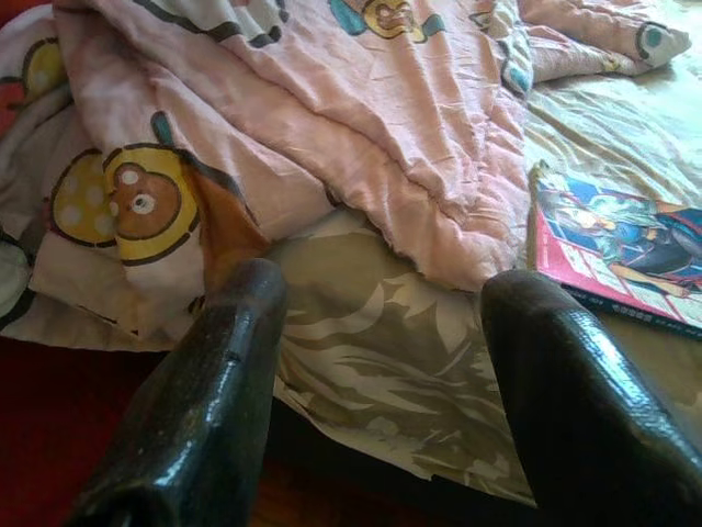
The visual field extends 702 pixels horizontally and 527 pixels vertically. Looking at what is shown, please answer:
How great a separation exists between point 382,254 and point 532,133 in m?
0.279

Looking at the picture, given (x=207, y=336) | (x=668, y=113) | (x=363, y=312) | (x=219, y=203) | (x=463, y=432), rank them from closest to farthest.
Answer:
(x=207, y=336) < (x=219, y=203) < (x=363, y=312) < (x=463, y=432) < (x=668, y=113)

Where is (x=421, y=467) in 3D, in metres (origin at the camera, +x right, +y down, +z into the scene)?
(0.075, 0.214, 0.462)

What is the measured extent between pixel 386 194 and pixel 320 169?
53 mm

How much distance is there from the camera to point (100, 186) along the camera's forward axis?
0.300 m

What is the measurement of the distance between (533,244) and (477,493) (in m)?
0.308

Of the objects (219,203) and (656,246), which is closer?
(219,203)

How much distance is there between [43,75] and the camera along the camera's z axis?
324 millimetres

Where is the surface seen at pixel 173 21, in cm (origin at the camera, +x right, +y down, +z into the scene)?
(-13.7, -18.9, 34.1)

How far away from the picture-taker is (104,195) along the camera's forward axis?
0.298m

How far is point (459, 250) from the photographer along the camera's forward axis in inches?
12.57

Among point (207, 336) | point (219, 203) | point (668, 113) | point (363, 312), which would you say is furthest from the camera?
point (668, 113)

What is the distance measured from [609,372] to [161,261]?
0.920ft

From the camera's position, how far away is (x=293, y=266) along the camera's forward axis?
0.345 metres

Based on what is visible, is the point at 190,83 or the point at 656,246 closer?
the point at 190,83

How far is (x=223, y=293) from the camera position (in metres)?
0.081

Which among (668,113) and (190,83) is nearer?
(190,83)

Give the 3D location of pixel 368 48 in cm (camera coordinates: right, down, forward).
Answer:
(1.7, -21.4, 43.7)

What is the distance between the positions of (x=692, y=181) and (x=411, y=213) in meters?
0.398

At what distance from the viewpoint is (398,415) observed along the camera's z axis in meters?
0.415

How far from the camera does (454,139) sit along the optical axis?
39.7 cm

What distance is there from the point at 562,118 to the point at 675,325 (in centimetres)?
32.4

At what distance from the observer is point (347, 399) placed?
41.1 cm
